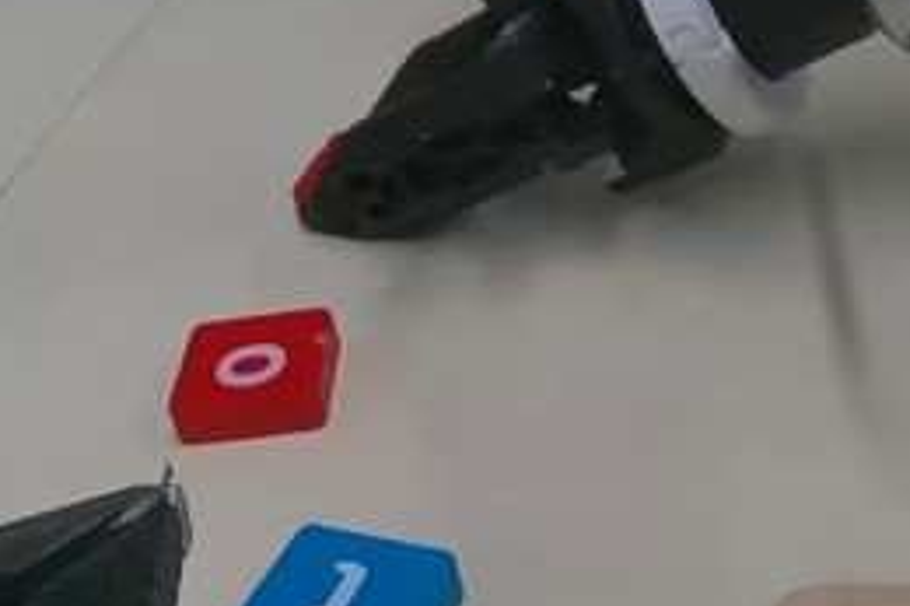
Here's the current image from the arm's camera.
the red block width across = 3.5 cm
the red block camera distance = 28.9 cm
